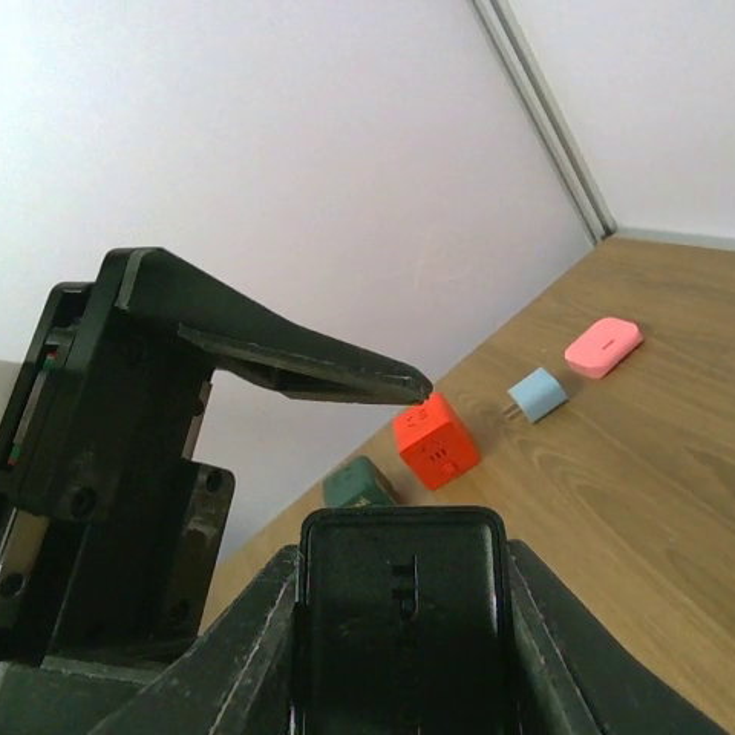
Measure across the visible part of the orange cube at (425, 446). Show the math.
True size ≈ 6.5 cm
Opposite edges: (405, 460), (463, 423)
Size in pixels = √((463 − 405)² + (460 − 423)²) = 69 px
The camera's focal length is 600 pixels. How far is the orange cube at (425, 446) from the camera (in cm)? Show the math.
Distance from the camera = focal length × true size ÷ size in pixels = 600 × 6.5 ÷ 69 = 56.5 cm
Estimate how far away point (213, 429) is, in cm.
72.1
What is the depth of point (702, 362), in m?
0.51
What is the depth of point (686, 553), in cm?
38.5
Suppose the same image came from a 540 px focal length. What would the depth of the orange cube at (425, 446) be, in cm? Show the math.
Distance from the camera = focal length × true size ÷ size in pixels = 540 × 6.5 ÷ 69 = 50.9 cm
